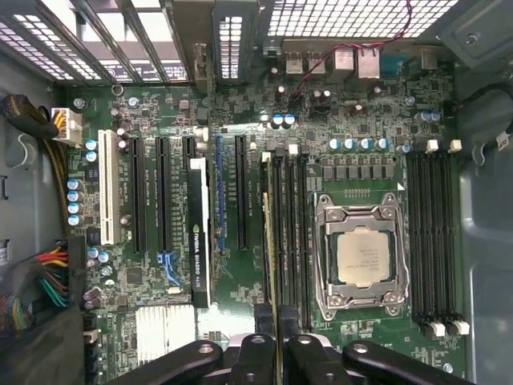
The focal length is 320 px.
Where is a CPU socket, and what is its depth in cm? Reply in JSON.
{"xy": [361, 255], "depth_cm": 25.6}
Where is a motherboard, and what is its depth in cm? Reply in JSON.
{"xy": [159, 321], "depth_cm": 24.1}
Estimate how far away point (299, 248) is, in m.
0.258
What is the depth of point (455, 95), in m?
0.271
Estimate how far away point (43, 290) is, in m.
0.206
